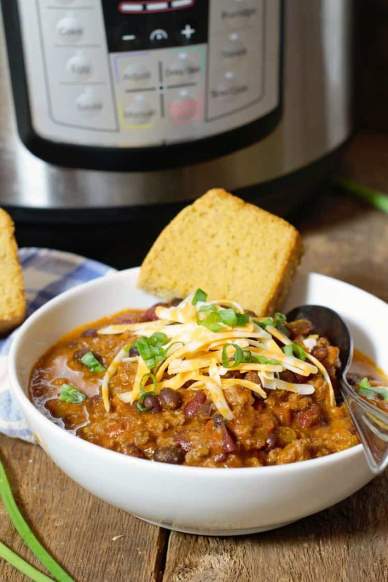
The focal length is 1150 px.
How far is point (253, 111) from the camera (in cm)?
62.0
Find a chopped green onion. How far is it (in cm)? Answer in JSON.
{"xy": [146, 391], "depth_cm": 46.6}
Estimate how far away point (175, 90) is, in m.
0.594
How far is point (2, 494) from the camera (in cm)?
49.4
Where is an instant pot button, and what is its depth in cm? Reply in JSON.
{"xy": [229, 88], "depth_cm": 60.5}
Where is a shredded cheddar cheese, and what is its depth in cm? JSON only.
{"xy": [210, 354], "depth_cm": 46.9}
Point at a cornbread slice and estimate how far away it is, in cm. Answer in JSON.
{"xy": [224, 253], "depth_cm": 56.3}
